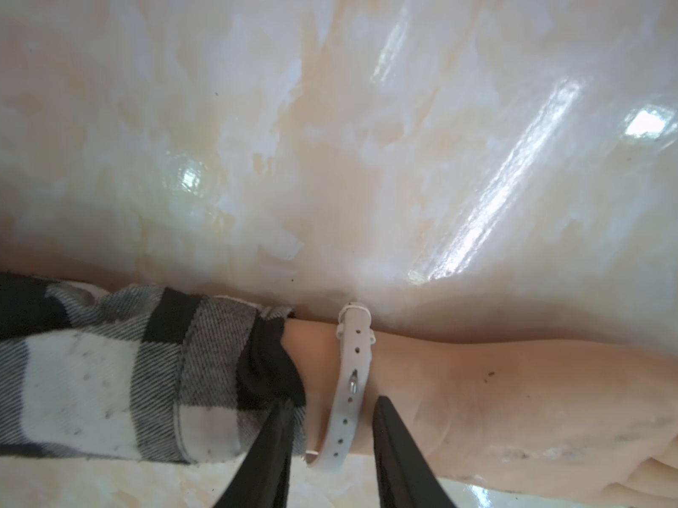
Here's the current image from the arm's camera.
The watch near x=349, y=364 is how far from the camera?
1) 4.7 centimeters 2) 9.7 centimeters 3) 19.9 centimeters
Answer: 2
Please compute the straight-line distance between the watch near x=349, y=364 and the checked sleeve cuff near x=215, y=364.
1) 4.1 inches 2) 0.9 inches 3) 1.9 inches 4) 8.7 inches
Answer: 3
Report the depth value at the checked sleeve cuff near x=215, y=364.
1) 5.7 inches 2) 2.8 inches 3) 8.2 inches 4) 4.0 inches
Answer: 4
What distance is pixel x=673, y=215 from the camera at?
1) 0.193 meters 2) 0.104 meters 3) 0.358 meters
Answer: 2
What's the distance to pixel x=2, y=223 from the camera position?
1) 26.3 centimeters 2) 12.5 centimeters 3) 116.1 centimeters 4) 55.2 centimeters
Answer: 2
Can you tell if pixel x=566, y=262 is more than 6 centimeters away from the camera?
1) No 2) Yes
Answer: 2
